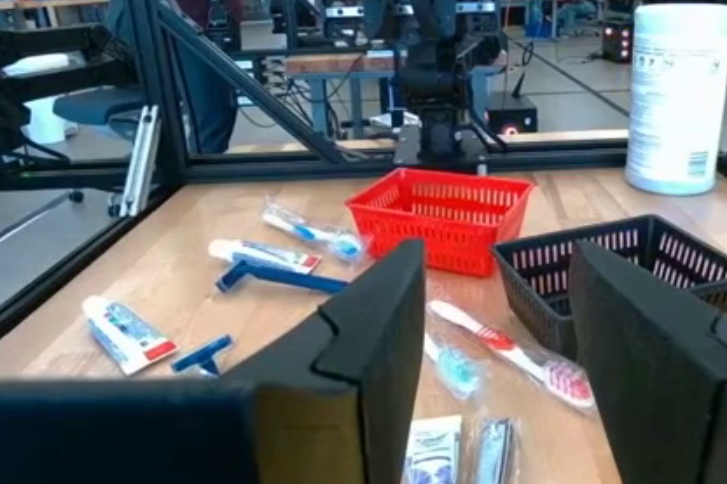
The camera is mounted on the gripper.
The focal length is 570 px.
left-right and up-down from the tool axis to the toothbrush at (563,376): 6 centimetres right and 19 centimetres down
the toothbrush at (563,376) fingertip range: 28 centimetres
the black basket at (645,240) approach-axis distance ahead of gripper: 33 centimetres
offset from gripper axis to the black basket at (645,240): 15 centimetres right and 17 centimetres down
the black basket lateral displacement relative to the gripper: 15 centimetres right
